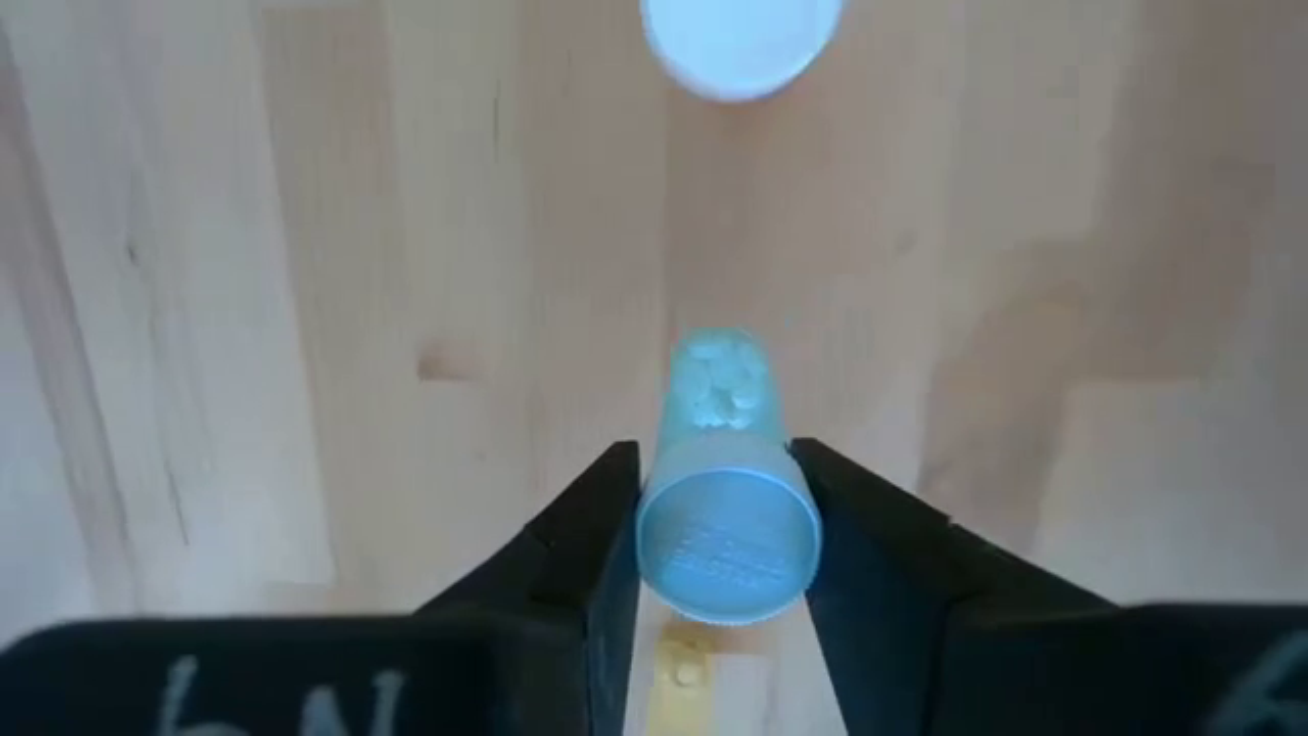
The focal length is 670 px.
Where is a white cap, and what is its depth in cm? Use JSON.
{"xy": [732, 48], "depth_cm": 15.3}
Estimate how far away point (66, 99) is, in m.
0.238
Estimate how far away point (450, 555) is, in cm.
27.5
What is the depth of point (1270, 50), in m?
0.196
